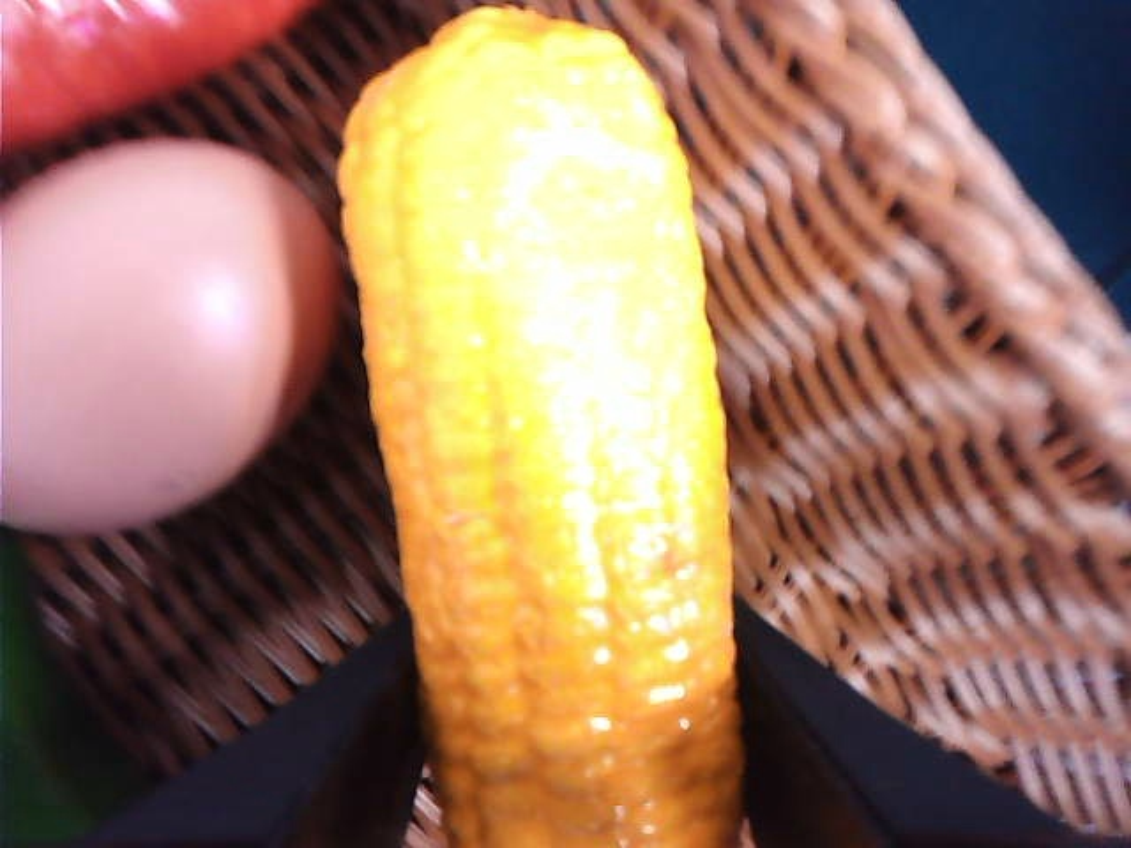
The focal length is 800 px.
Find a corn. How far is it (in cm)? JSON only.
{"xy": [550, 444], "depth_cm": 8.2}
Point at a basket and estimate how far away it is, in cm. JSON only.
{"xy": [884, 444], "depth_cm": 12.7}
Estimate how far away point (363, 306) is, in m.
0.092
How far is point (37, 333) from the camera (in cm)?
10.2
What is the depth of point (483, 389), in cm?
8.3
